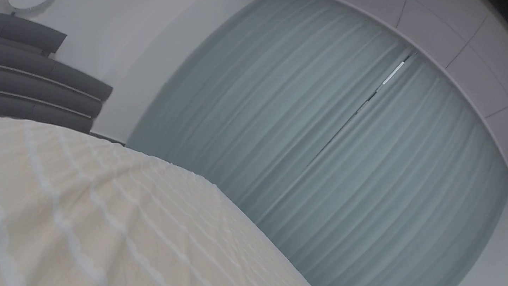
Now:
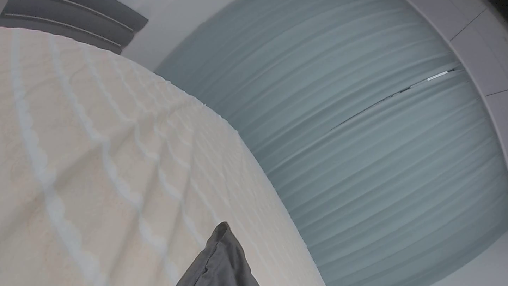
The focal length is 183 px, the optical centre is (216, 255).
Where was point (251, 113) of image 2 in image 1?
[229, 163]
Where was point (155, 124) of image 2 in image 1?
[54, 210]
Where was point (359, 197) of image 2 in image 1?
[360, 222]
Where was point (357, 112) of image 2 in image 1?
[335, 134]
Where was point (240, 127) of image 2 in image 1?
[221, 179]
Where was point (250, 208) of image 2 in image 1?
out of view
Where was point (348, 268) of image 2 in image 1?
out of view
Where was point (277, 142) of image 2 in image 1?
[261, 186]
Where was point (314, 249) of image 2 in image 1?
out of view
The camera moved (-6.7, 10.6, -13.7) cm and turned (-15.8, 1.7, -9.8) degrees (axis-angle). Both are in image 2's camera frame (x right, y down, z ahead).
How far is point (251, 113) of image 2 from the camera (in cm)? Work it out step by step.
In image 1: (229, 163)
Lens distortion: too large to triangulate
Depth ≈ 129.1 cm
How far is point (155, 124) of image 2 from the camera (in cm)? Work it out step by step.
In image 1: (54, 210)
Lens distortion: too large to triangulate
Depth ≈ 27.0 cm
